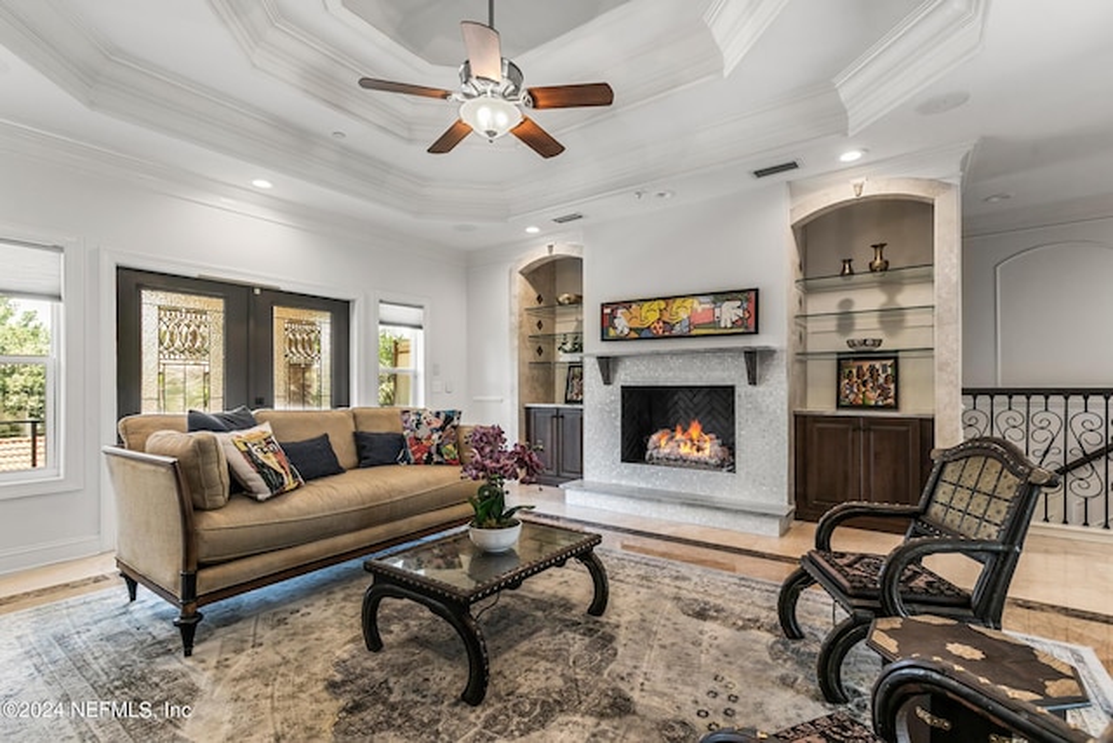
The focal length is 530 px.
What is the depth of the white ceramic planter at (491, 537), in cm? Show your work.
Endpoints: (468, 535), (521, 530)
Actual span ≈ 24.8 cm
Span in pixels = √((521 − 468)² + (535 − 530)²) = 53 px
Depth = focal length × actual span / span in pixels = 530 × 24.8 / 53 = 248.0 cm
